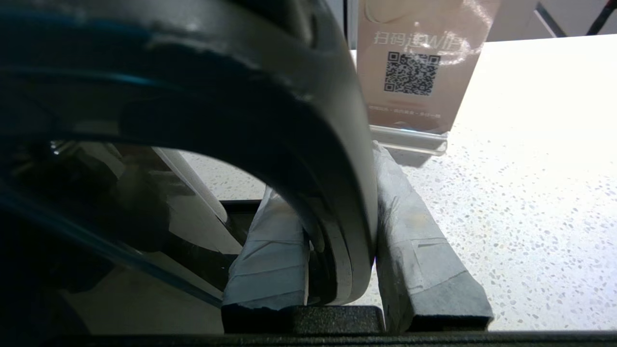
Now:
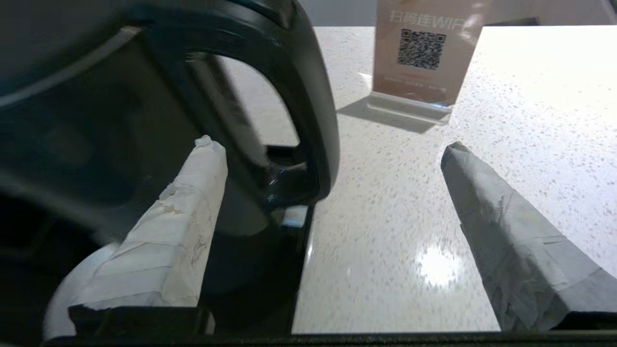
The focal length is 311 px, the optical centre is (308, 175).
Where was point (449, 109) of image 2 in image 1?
[444, 136]
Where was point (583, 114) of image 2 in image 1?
[584, 130]
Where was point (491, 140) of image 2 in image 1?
[497, 167]
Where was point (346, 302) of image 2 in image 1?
out of view
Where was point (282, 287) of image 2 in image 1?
out of view
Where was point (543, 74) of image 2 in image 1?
[531, 90]
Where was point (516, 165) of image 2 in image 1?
[530, 194]
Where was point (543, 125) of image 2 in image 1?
[547, 145]
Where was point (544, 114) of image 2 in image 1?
[545, 133]
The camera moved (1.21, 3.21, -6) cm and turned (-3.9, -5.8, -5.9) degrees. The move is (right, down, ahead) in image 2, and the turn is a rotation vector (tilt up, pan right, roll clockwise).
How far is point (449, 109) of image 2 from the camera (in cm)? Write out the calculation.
In image 1: (444, 136)
Lens distortion: small
With the camera's turn undone = (444, 136) rotated by (3.9, 5.8, 5.9) degrees = (490, 128)
Disparity in x = 490 - 449 = 41 px
Pixels from centre = 490 - 308 = 182 px
Depth = (focal length * move right - pixels from centre * move ahead) / disparity = (311 * 1.21 - 182 * (-6)) / 41 = (376.31 - (-1092)) / 41 = 1468.31 / 41 = 35.8 cm
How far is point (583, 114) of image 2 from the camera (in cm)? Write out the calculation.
In image 1: (584, 130)
Lens distortion: too large to triangulate
Depth: about 34.0 cm
